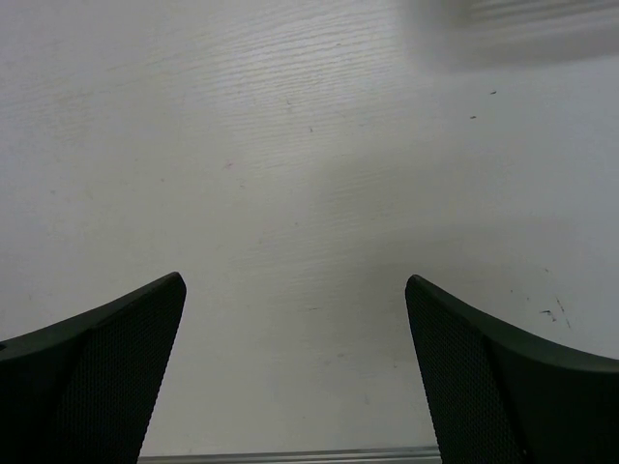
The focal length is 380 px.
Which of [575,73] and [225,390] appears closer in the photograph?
[575,73]

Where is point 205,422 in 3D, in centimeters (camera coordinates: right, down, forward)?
(-11.1, 19.7, 40.0)

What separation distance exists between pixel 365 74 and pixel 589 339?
290mm

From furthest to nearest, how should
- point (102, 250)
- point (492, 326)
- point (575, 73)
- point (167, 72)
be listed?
point (102, 250), point (167, 72), point (575, 73), point (492, 326)

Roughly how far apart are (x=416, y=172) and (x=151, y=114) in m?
0.230

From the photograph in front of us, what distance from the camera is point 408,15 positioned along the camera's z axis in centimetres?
27.8

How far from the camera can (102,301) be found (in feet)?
1.248

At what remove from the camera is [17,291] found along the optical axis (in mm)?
394

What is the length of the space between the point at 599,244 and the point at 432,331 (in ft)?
0.871

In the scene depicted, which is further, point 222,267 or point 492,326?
point 222,267

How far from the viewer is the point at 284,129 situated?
1.023 feet

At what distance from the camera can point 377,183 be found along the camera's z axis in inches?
12.29

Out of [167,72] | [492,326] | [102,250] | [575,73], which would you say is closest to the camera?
[492,326]

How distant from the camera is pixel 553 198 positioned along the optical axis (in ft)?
0.968

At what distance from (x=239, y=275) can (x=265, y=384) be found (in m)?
0.117

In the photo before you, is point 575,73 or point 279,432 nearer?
point 575,73

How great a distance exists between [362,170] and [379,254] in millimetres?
74

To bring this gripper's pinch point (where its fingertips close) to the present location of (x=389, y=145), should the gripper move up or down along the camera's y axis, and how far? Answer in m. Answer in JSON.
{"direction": "up", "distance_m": 0.091}

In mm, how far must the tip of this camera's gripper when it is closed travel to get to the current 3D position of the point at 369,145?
189

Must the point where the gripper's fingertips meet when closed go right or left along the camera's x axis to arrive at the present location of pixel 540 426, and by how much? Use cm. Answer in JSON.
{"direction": "right", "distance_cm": 4.6}

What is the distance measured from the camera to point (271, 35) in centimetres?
29.5

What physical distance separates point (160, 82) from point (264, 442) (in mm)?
363

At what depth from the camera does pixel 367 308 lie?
341mm

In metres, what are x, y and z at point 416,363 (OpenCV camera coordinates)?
(0.098, 0.116, 0.348)

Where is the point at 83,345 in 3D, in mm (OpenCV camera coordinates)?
(-50, 24, 84)

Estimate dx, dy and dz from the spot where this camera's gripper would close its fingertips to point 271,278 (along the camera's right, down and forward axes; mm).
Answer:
(-29, 21, 198)

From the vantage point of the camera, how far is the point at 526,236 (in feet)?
1.001
